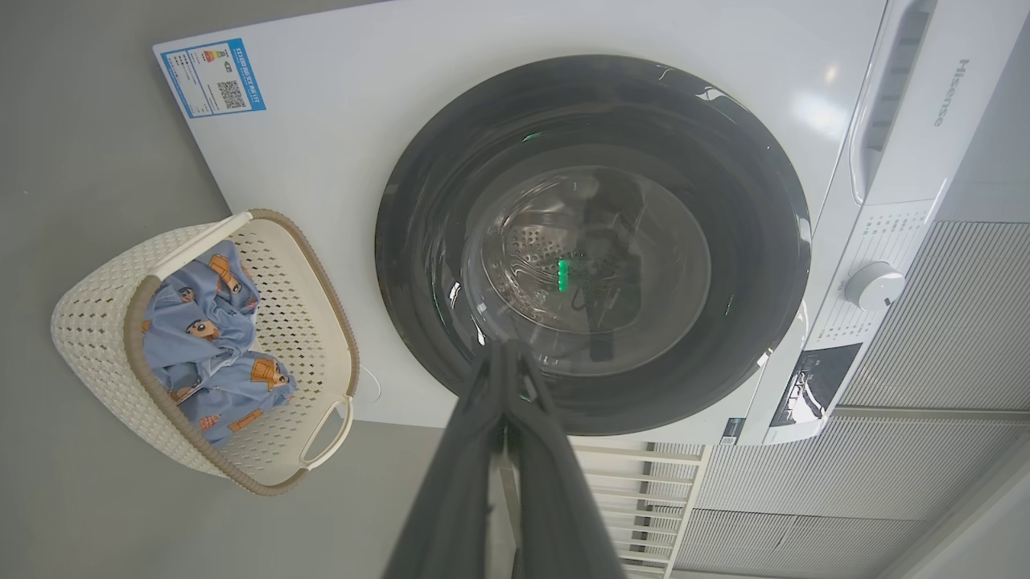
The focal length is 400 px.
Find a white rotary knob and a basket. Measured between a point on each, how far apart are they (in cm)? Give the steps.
White rotary knob: pixel (874, 286), depth ≈ 41.4 cm
Basket: pixel (266, 461), depth ≈ 45.0 cm
Gap in the image plane ≈ 69.9 cm
Depth gap = 45.0 - 41.4 = 3.6 cm
Straight-line distance = sqrt(gap in the image plane^2 + depth gap^2) = sqrt(69.9^2 + 3.6^2) = 70.0 cm
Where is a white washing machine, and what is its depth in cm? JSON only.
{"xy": [624, 182], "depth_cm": 42.1}
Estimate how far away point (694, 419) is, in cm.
57.0
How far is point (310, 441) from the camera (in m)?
0.478
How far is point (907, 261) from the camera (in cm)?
41.3
